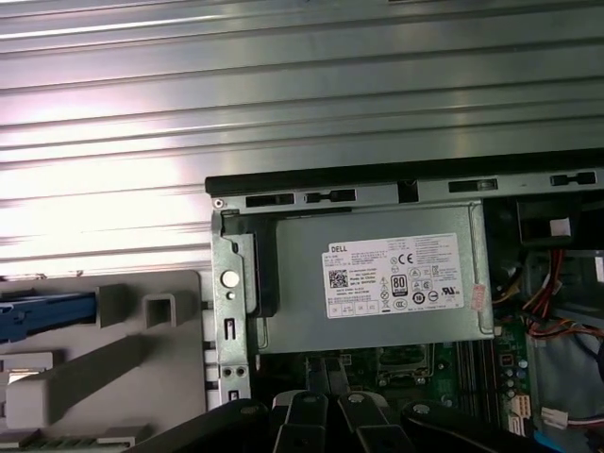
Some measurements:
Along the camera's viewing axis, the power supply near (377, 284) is 0.212 meters out.
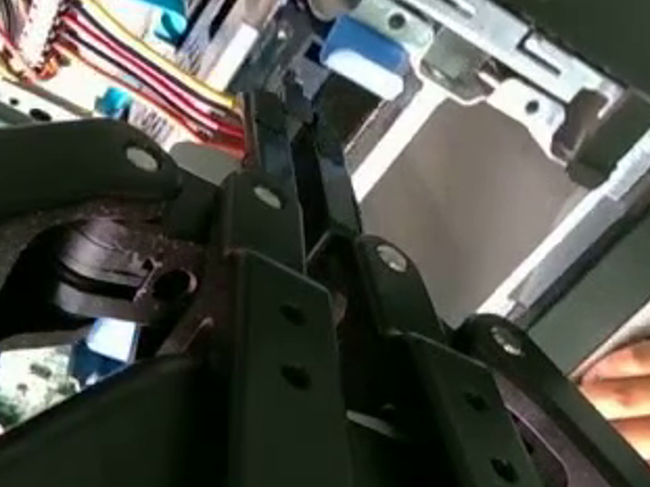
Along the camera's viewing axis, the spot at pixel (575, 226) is 0.187 meters out.
